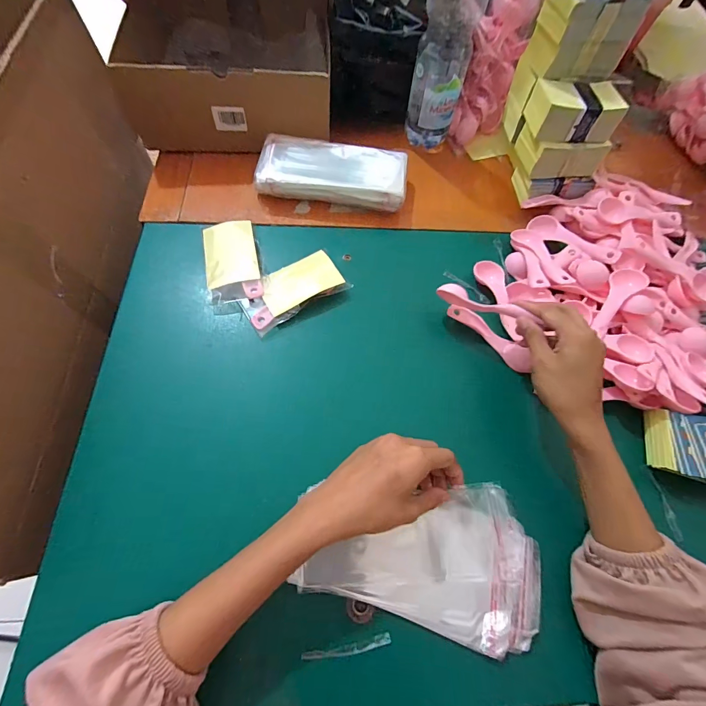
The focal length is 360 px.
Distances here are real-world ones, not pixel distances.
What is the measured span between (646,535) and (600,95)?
48.6 centimetres

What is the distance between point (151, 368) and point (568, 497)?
42.7 centimetres

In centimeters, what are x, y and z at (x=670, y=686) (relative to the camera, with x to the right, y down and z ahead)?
(20.7, 21.8, 23.3)

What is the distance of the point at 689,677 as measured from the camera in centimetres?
22.7

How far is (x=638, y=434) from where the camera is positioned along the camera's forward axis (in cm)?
37.4

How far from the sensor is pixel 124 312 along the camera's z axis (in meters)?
0.390

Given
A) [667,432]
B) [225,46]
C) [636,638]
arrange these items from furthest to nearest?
1. [225,46]
2. [667,432]
3. [636,638]

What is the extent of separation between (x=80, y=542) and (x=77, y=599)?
0.138 ft

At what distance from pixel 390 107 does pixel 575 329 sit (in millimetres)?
414

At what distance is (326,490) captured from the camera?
10.30 inches

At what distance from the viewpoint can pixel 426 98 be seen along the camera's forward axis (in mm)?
466

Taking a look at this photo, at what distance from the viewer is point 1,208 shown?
32.4 cm

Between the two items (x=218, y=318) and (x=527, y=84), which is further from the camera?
(x=527, y=84)

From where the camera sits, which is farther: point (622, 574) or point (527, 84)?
point (527, 84)

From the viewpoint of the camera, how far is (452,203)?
20.11 inches

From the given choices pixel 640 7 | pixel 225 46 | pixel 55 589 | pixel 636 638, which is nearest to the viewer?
pixel 636 638

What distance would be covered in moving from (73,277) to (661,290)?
681 millimetres

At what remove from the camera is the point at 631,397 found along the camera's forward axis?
14.38 inches

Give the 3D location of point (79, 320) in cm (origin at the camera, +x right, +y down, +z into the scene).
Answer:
(-31.7, -3.8, 41.2)

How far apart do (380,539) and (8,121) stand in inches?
20.22

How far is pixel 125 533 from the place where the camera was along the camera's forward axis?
1.036 feet

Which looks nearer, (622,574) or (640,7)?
(622,574)

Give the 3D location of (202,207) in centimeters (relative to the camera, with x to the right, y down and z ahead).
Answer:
(-19.6, -19.0, 46.3)
